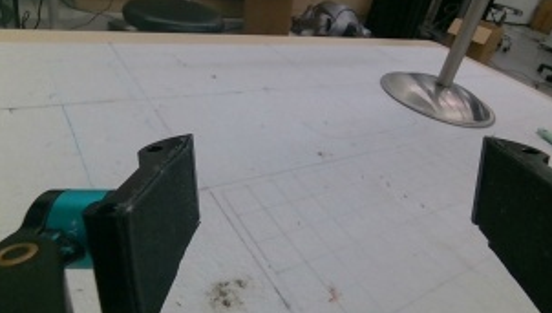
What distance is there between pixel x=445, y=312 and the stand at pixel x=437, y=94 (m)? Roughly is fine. 0.33 m
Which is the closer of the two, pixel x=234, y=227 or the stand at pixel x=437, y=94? pixel x=234, y=227
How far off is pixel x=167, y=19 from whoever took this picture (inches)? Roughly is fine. 46 in
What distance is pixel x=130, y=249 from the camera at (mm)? 69 mm
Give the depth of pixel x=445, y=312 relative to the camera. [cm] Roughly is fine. 21 cm
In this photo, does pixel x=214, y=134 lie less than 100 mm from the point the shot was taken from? no
